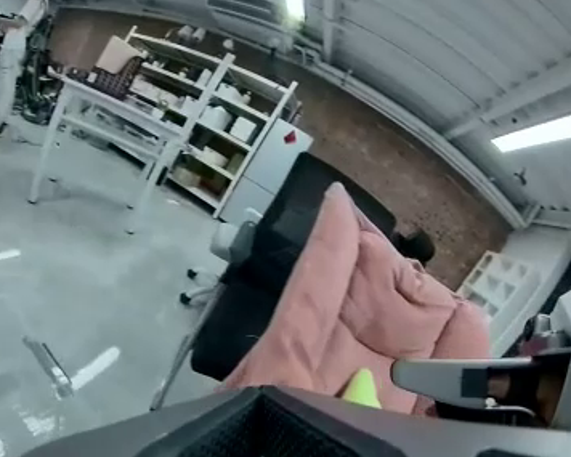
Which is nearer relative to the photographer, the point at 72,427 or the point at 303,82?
the point at 72,427

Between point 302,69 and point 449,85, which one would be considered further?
point 302,69

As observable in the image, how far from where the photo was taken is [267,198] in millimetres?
3021

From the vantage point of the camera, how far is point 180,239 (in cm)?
190.9

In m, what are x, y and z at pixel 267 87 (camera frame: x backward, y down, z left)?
(-2.955, -1.818, 0.202)

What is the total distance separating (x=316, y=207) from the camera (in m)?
0.884

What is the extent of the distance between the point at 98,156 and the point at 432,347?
3700mm

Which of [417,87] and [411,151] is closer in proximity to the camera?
[417,87]

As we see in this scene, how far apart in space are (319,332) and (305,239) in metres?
0.548

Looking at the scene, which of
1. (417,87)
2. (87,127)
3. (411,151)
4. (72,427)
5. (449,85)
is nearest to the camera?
(72,427)

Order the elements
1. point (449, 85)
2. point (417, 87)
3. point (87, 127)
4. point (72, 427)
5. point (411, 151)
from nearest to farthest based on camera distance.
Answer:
point (72, 427)
point (87, 127)
point (449, 85)
point (417, 87)
point (411, 151)

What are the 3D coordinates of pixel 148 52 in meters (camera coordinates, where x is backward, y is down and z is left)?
(-3.159, -2.914, 2.066)

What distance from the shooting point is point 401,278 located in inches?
19.89

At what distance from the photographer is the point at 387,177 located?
11.153ft

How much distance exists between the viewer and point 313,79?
3.369 m

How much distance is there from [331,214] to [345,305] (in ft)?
0.620

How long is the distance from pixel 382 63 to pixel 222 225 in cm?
297.7

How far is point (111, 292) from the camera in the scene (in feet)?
3.059

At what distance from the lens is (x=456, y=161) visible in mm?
2978

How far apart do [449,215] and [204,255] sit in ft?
11.344

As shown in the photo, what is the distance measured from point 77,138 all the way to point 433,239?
544.4 cm

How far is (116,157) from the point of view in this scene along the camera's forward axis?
3.025m

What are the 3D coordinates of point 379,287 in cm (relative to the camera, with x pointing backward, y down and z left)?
(-48.5, 11.9, -19.7)
